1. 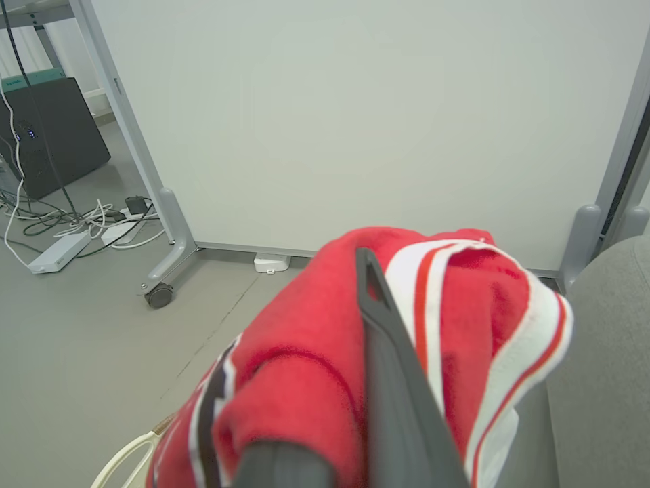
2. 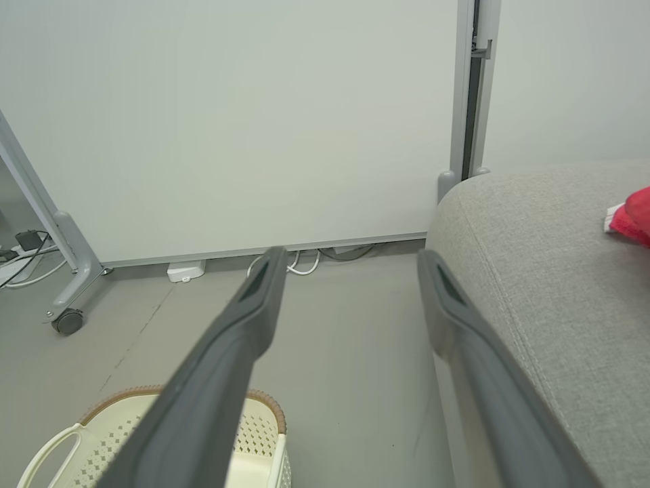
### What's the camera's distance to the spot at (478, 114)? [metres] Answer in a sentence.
Along the camera's viewing axis, the spot at (478, 114) is 0.664m out.

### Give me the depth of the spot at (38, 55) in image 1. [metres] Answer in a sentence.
From where the picture was taken, the spot at (38, 55) in image 1 is about 1.733m away.

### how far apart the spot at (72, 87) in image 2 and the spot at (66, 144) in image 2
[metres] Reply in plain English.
Straight-line distance, the spot at (72, 87) in image 2 to the spot at (66, 144) in image 2: 0.137m.

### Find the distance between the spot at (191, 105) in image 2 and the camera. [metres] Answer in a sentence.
From where the picture was taken, the spot at (191, 105) in image 2 is about 0.697m away.

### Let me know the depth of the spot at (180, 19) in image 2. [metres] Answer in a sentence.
The camera depth at the spot at (180, 19) in image 2 is 0.611m.

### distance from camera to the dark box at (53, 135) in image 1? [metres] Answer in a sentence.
In camera coordinates, the dark box at (53, 135) in image 1 has a depth of 1.678m.

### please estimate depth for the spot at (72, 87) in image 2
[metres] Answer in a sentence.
The distance between the lens and the spot at (72, 87) in image 2 is 0.692m.

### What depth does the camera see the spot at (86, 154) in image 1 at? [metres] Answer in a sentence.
In camera coordinates, the spot at (86, 154) in image 1 has a depth of 1.883m.

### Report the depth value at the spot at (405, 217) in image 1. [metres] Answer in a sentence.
The spot at (405, 217) in image 1 has a depth from the camera of 0.704m.

